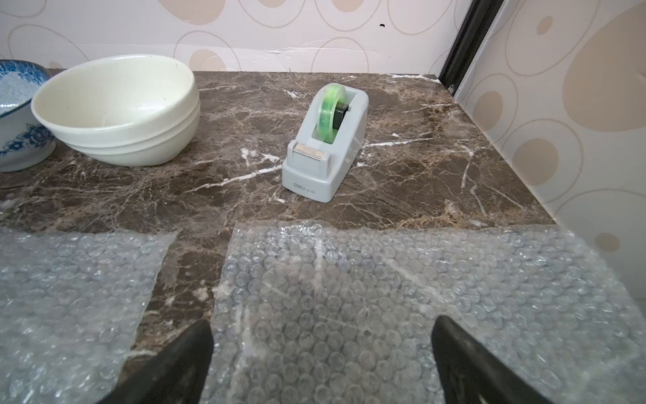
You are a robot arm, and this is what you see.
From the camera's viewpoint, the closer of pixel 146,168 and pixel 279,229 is pixel 279,229.
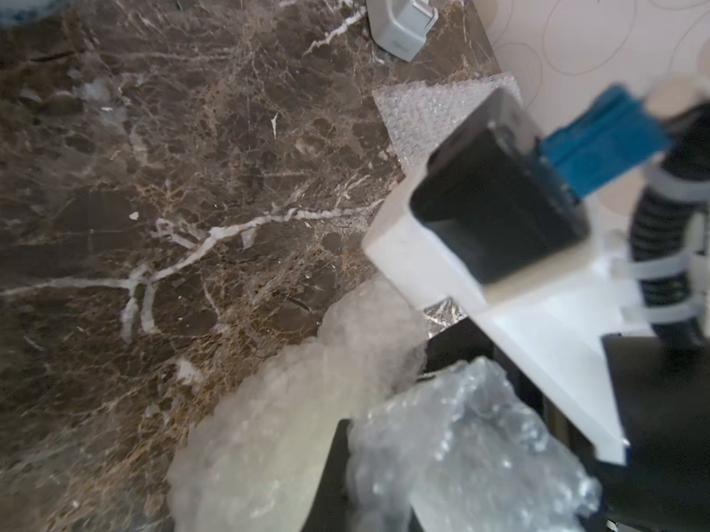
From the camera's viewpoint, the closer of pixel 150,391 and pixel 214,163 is pixel 150,391.
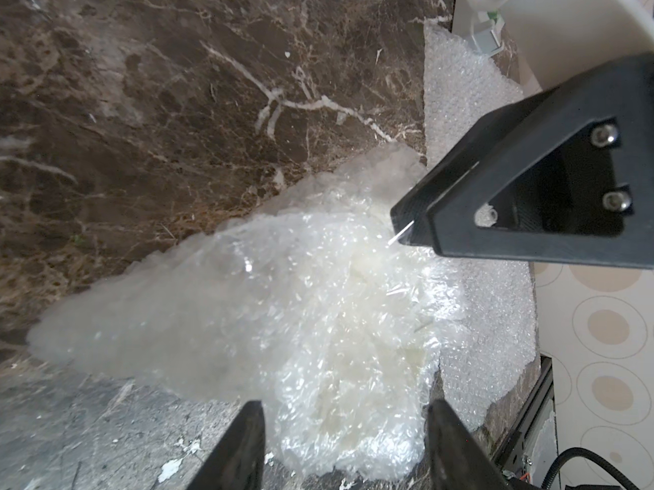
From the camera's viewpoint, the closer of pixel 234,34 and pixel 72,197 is pixel 72,197.
